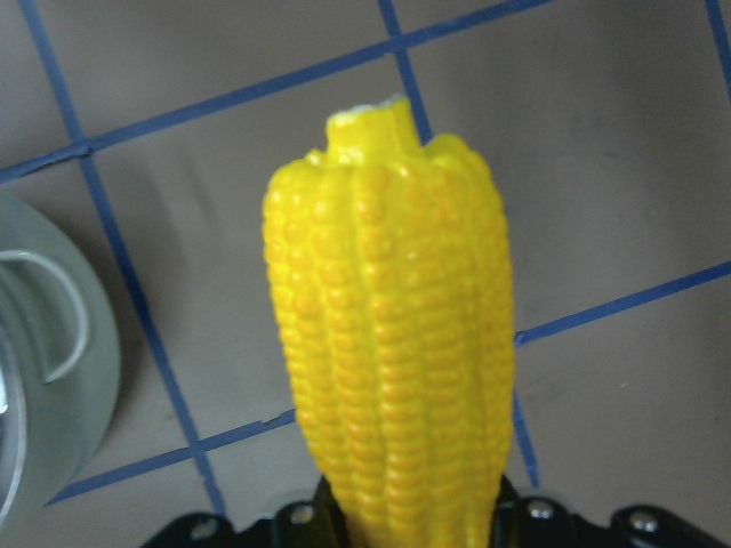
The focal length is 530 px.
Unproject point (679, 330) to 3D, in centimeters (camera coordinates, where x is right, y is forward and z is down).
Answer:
(24.5, 41.4, 4.3)

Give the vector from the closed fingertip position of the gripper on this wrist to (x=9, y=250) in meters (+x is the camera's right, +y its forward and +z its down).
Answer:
(-0.196, 0.111, -0.071)

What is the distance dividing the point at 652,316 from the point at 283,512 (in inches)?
15.08

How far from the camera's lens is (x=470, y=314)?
3.50 inches

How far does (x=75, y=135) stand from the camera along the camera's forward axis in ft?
1.23

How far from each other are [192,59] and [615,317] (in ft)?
1.21

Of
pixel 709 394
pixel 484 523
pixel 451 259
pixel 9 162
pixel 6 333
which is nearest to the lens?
pixel 451 259

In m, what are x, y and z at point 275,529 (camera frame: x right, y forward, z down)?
(-0.019, 0.109, 0.052)

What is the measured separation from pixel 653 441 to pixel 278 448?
299 mm

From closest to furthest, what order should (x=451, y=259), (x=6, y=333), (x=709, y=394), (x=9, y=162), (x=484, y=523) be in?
1. (x=451, y=259)
2. (x=484, y=523)
3. (x=6, y=333)
4. (x=9, y=162)
5. (x=709, y=394)

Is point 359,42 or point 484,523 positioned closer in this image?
point 484,523

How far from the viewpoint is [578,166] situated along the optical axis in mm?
397

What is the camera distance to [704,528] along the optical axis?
1.424 feet

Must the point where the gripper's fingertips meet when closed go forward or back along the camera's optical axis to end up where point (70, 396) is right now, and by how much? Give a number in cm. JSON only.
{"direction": "forward", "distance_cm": 13.3}

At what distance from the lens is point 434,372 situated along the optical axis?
0.09 metres

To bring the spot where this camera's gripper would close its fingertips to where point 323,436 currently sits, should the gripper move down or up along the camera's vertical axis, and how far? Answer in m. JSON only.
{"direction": "up", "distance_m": 0.028}

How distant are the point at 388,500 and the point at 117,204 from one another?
0.35m

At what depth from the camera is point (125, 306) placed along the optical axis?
15.34 inches

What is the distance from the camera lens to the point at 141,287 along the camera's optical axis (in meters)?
0.39

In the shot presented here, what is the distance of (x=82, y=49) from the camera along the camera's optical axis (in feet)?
1.21

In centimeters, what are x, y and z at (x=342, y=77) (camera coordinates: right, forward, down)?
(-1.8, 38.0, -14.3)

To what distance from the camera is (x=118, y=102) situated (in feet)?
1.23

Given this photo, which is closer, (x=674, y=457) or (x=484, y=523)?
(x=484, y=523)

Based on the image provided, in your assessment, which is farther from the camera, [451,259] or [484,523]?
[484,523]

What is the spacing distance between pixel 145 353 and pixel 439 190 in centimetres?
36.3

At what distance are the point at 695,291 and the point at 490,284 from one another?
15.66 inches

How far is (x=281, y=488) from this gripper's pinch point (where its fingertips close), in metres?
0.28
